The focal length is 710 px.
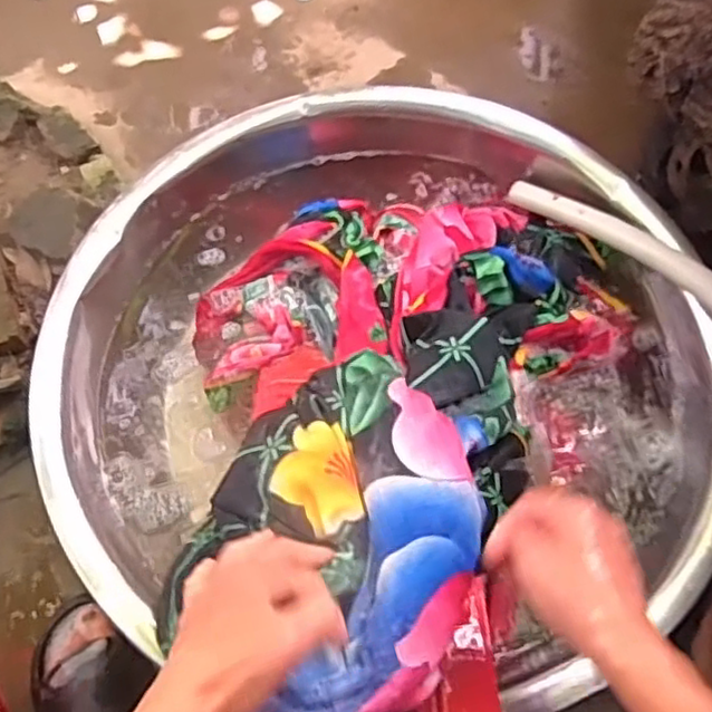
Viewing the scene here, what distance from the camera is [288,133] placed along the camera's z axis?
0.91 metres

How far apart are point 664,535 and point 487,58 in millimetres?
722

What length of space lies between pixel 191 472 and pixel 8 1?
90.0cm

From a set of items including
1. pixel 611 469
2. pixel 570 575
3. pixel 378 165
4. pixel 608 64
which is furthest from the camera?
pixel 608 64

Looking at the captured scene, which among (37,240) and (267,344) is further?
(37,240)

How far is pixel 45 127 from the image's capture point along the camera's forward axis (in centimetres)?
94.5

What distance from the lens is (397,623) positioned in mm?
460

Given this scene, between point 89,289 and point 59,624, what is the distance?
334 mm

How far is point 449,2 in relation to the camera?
1125 mm

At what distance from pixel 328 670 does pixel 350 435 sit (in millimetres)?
165

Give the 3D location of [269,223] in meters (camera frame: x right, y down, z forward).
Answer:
(-0.099, -0.152, 0.806)

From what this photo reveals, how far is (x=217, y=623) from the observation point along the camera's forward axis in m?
0.41

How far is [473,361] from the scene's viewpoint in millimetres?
636

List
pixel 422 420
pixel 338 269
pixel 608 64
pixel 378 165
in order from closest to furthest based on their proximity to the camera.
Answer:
pixel 422 420 < pixel 338 269 < pixel 378 165 < pixel 608 64

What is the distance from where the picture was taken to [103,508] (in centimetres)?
63.5

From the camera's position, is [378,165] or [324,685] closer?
[324,685]

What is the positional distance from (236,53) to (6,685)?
882mm

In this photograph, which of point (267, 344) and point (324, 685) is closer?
point (324, 685)

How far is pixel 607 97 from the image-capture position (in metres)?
1.01

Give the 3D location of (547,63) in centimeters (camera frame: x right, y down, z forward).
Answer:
(28.5, -43.9, 107.0)

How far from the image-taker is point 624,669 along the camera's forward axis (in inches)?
15.63

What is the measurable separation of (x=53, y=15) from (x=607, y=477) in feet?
3.47

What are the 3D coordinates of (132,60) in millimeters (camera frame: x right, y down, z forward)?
(-342, -451, 1050)
